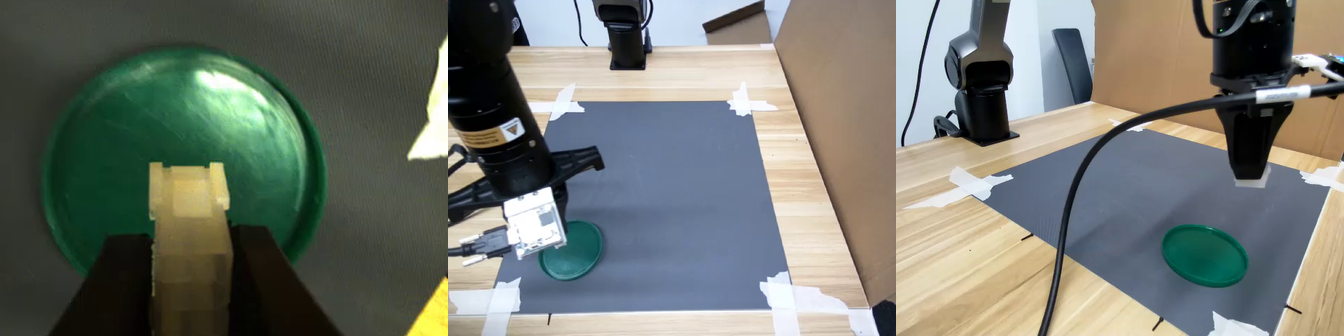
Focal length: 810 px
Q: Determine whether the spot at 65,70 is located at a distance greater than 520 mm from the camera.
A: no
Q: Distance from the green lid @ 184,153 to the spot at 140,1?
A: Around 41 mm, point to point.
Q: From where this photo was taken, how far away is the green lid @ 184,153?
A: Estimated at 215 mm.
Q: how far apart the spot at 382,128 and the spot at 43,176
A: 92 mm or so.
